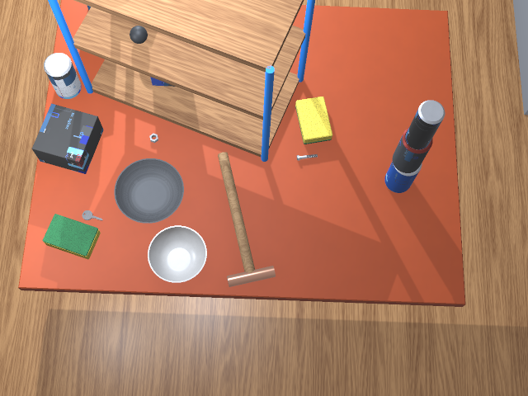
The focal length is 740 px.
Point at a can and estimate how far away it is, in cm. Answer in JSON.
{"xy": [425, 124], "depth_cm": 145.8}
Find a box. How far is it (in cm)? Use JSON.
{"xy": [68, 139], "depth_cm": 174.0}
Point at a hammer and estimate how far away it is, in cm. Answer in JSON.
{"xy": [240, 231], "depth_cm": 172.8}
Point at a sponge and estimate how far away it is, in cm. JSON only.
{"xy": [313, 120], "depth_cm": 182.6}
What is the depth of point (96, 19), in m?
1.680
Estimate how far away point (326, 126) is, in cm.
182.0
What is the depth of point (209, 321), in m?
2.363
